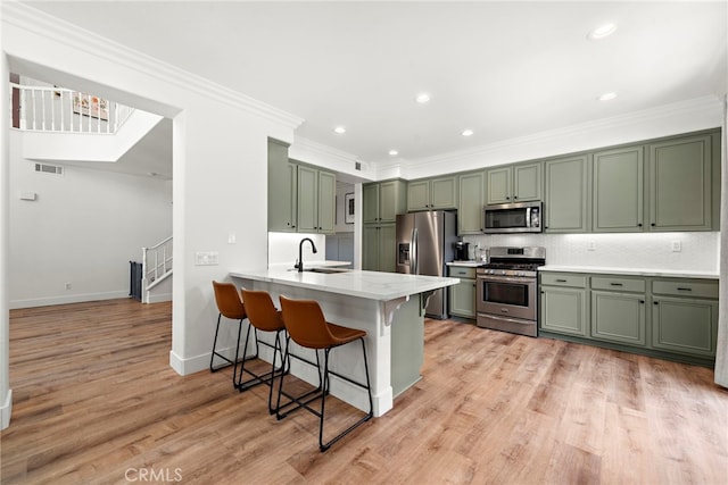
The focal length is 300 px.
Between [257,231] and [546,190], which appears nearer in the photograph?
[257,231]

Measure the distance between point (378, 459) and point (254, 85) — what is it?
326 centimetres

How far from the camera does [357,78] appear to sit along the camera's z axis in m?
2.84

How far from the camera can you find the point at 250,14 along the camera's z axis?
205 centimetres

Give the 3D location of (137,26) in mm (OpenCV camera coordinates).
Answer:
(-1632, -1555, 2189)

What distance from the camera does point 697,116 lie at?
3.26 meters

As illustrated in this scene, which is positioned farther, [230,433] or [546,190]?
[546,190]

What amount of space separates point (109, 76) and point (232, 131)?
101cm

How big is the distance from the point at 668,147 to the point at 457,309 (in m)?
3.18

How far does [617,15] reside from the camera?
204 cm

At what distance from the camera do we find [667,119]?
342 centimetres

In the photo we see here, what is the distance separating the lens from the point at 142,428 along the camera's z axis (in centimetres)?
201

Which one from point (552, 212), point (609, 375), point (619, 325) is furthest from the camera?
point (552, 212)

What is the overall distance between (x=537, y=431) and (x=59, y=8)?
4236mm

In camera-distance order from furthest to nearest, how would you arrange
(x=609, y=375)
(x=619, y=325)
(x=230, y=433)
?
1. (x=619, y=325)
2. (x=609, y=375)
3. (x=230, y=433)

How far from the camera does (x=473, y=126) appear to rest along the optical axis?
398 cm

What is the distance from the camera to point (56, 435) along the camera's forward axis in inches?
76.0

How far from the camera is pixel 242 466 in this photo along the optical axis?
1679mm

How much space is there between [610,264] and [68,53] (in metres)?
5.87

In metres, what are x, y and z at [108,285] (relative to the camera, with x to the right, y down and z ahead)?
(-5.33, 0.90, 6.35)

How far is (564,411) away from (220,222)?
3.38 meters

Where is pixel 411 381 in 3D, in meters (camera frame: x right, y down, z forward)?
(0.40, 1.18, 2.59)

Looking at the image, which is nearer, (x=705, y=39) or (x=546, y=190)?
(x=705, y=39)
